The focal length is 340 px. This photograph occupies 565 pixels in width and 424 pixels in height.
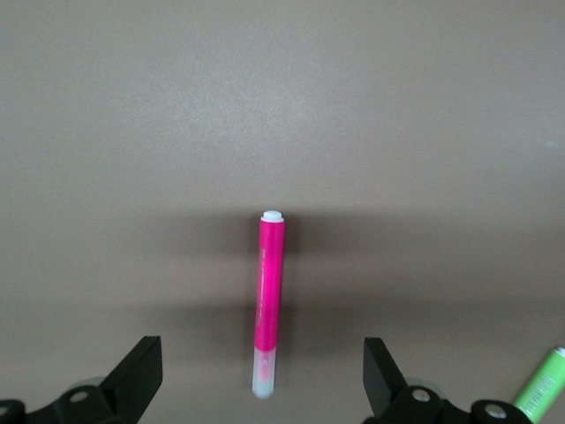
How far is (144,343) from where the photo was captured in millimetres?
140

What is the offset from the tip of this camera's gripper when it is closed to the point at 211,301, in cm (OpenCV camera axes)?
(-4.1, -0.2, 7.6)

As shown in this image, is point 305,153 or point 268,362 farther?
point 268,362

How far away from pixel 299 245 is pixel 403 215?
74mm

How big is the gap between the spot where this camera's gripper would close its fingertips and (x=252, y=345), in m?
0.090

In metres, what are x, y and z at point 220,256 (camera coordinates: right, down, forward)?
(-0.045, 0.028, 0.235)

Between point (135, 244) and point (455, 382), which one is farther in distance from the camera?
point (455, 382)

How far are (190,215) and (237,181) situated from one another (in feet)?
0.129

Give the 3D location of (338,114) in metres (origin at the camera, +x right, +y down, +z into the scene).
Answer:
(0.035, -0.066, 0.222)

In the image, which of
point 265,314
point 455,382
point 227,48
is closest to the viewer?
point 227,48

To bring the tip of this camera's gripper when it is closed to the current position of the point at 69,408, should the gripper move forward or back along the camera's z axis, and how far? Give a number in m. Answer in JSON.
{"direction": "back", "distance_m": 0.067}

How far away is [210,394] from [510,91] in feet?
0.975

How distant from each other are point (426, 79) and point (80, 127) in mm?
225

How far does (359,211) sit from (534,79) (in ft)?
0.468

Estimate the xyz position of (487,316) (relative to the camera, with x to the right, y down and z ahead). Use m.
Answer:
(0.149, 0.074, 0.250)

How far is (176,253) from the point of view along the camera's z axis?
23.3cm

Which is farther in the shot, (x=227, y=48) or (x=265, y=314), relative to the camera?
(x=265, y=314)

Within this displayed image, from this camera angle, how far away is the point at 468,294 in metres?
0.246

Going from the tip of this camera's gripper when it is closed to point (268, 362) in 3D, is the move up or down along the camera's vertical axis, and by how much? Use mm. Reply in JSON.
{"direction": "down", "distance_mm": 43}

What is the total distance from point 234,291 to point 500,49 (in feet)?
0.779

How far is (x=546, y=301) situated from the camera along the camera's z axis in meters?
0.250

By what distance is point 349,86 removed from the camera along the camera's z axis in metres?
0.219

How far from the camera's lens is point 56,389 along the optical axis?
0.247 metres

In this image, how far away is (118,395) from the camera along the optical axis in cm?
11.4

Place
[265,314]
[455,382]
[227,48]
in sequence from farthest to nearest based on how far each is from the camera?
1. [455,382]
2. [265,314]
3. [227,48]

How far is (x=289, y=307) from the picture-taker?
0.243 meters

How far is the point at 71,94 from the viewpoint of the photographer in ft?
0.701
